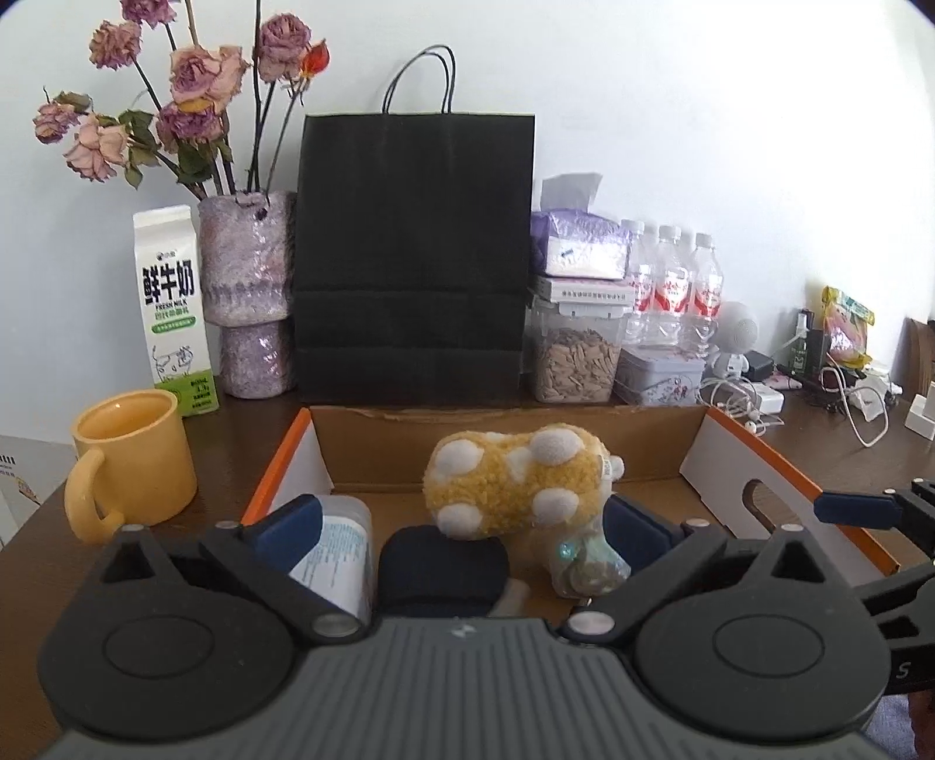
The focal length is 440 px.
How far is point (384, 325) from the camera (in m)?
0.465
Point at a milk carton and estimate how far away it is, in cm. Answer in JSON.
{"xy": [167, 247], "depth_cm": 35.6}
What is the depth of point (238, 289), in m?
0.419
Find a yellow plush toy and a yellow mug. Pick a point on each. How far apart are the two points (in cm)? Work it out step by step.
Yellow plush toy: pixel (485, 484), depth ~ 21.7 cm
Yellow mug: pixel (134, 470), depth ~ 23.5 cm
Gap in the image plane ~ 23.8 cm
Depth gap = 23.5 - 21.7 = 1.8 cm
Straight-line distance = sqrt(gap in the image plane**2 + depth gap**2) = sqrt(23.8**2 + 1.8**2) = 23.9 cm
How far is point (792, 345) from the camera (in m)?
0.619
